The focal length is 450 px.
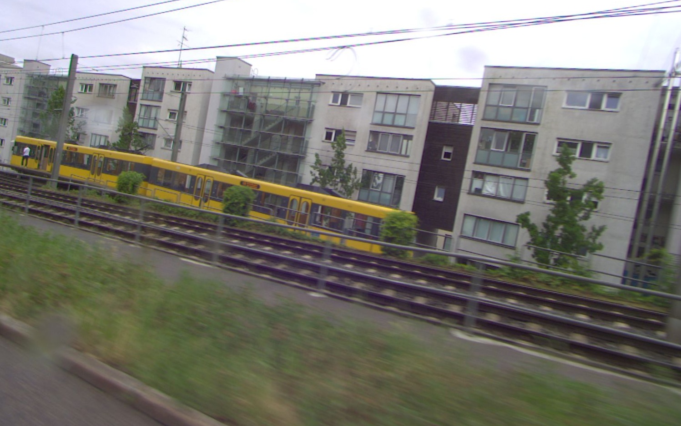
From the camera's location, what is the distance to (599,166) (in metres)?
25.9

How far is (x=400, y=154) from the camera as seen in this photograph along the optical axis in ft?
103

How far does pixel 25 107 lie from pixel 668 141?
6520 cm

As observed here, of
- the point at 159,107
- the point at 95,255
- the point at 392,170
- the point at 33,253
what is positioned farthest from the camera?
the point at 159,107

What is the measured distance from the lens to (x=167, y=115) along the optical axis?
42868 mm

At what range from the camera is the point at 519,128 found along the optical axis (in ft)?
91.5

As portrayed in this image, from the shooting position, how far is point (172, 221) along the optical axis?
17.0 m

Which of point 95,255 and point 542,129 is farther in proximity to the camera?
point 542,129

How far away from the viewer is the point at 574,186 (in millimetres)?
26431

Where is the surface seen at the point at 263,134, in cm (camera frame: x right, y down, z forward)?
(-640, -629, 3662)

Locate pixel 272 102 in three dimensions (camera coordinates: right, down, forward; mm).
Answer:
(-6201, -9698, 40326)

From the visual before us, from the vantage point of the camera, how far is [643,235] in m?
25.9

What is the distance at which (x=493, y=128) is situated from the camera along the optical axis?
94.1 ft

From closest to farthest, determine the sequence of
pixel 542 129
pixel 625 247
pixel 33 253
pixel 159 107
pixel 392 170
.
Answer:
pixel 33 253 → pixel 625 247 → pixel 542 129 → pixel 392 170 → pixel 159 107

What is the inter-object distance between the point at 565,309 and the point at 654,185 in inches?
881

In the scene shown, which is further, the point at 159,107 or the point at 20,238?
the point at 159,107

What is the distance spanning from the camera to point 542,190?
89.2 ft

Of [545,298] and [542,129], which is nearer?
[545,298]

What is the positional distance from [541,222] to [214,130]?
26.8 metres

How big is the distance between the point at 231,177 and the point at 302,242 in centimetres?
1261

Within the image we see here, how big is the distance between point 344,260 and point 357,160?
2158cm

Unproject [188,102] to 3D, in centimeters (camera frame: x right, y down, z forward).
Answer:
(-1443, -1007, 4148)

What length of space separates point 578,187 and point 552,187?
4.05m
